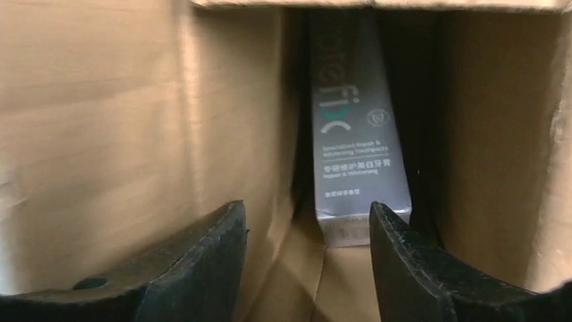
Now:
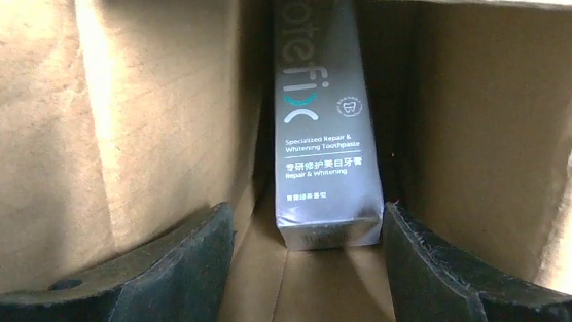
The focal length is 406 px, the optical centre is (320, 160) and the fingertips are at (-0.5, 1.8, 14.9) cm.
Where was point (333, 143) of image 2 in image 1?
[365, 148]
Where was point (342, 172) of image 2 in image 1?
[373, 172]
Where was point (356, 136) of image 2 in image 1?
[384, 141]
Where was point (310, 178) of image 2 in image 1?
[345, 178]
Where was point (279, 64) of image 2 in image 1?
[315, 85]
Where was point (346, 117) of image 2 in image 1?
[375, 127]
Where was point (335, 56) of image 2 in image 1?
[364, 75]
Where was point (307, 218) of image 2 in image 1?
[343, 211]
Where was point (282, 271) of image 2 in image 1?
[323, 256]
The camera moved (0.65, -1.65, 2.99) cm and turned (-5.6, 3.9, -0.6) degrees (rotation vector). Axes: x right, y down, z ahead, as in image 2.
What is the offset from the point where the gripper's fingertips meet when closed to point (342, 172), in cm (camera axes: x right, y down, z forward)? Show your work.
Same point in image 1: (373, 172)
Lens distortion: small
Corrected for the turn = (373, 172) rotated by (5.6, -3.9, 0.6) degrees = (345, 133)
Disparity in y = 133 - 172 = -39 px
Pixels from centre = 133 - 160 = -27 px
Depth = (focal length · move down - pixels from centre · move ahead) / disparity = (406 · (-1.65) - (-27) · 2.99) / (-39) = (-669.9 - (-80.73)) / (-39) = -589.17 / (-39) = 15.1 cm
Right of the camera = (x - centre x) · depth / focal length = (342 - 320) · 15.1 / 406 = 0.8 cm
Down from the camera = (y - centre y) · depth / focal length = (172 - 160) · 15.1 / 406 = 0.4 cm
From the fingertips = (right, down, depth) - fingertips = (0.8, 0.4, 15.1) - (-0.5, 1.8, 14.9) = (1.3, -1.4, 0.2) cm
Would closing now pinch that exact spot? maybe
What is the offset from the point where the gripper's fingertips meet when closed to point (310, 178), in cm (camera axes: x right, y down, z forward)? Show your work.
Same point in image 1: (345, 178)
Lens distortion: small
Corrected for the turn = (345, 178) rotated by (5.6, -3.9, 0.6) degrees = (317, 138)
Disparity in y = 138 - 178 = -40 px
Pixels from centre = 138 - 160 = -22 px
Depth = (focal length · move down - pixels from centre · move ahead) / disparity = (406 · (-1.65) - (-22) · 2.99) / (-40) = (-669.9 - (-65.78)) / (-40) = -604.12 / (-40) = 15.1 cm
Right of the camera = (x - centre x) · depth / focal length = (310 - 320) · 15.1 / 406 = -0.4 cm
Down from the camera = (y - centre y) · depth / focal length = (178 - 160) · 15.1 / 406 = 0.7 cm
From the fingertips = (right, down, depth) - fingertips = (-0.4, 0.7, 15.1) - (-0.5, 1.8, 14.9) = (0.1, -1.1, 0.2) cm
Would closing now pinch that exact spot? maybe
